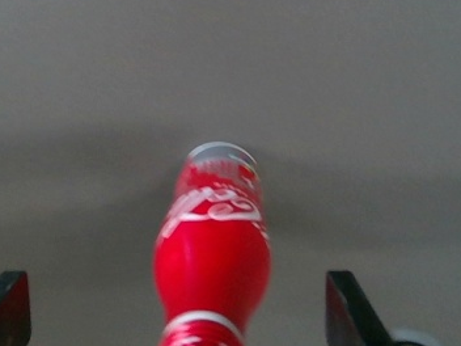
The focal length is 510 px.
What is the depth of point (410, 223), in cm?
32.4
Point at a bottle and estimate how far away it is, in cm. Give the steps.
Location: (211, 250)
Edge pixels: (156, 281), (266, 281)
Size in the image = 266 − 156 = 110 px
Real size ≈ 4.2 cm
Distance = focal length × real size ÷ size in the image = 510 × 4.2 ÷ 110 = 19.5 cm
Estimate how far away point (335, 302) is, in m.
0.126
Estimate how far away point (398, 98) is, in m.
0.309
